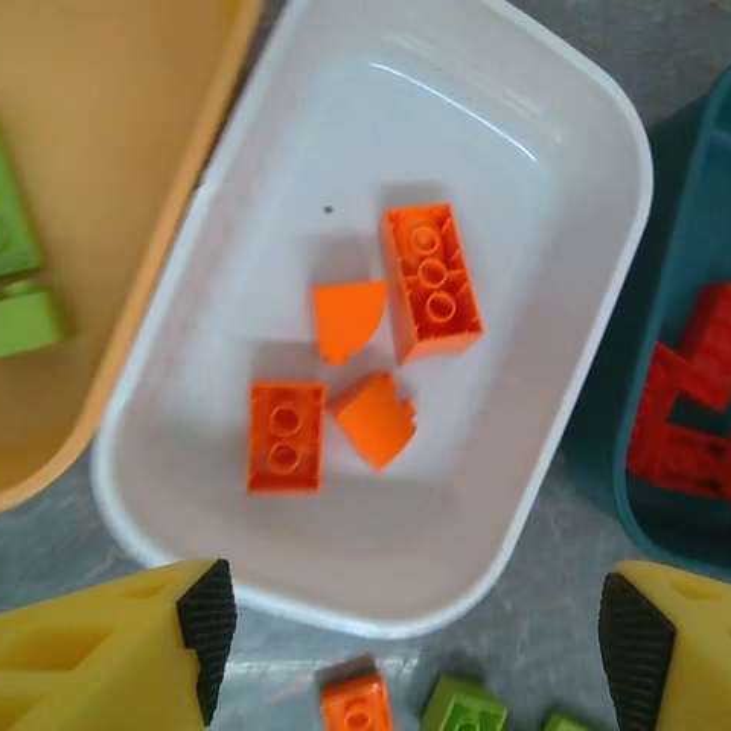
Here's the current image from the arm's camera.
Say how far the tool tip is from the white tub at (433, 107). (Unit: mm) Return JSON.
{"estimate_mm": 248}
